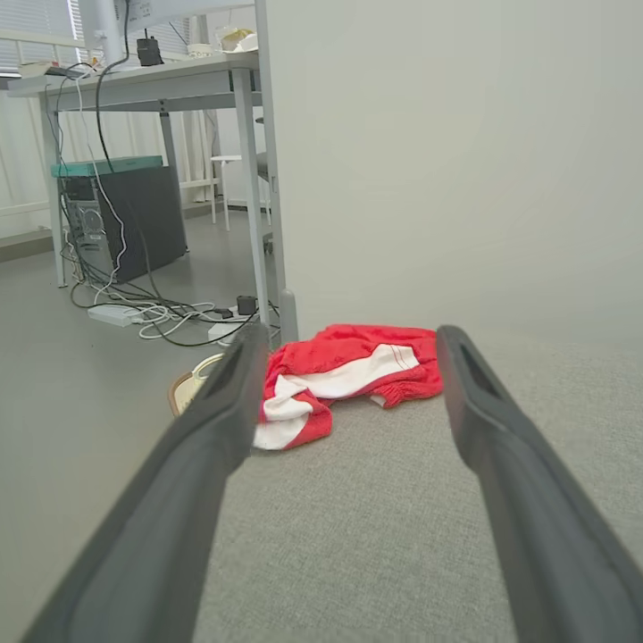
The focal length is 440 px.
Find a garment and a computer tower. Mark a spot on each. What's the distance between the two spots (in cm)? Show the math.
Garment: at (359, 360), depth ≈ 40.3 cm
Computer tower: at (140, 190), depth ≈ 183.6 cm
Gap across the image ≈ 109.3 cm
Depth gap = 183.6 − 40.3 = 143.3 cm
Straight-line distance = √(gap across the image² + depth gap²) = √(109.3² + 143.3²) = 180.2 cm
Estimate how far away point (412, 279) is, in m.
0.898
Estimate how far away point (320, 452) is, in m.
0.335
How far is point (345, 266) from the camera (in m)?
0.964
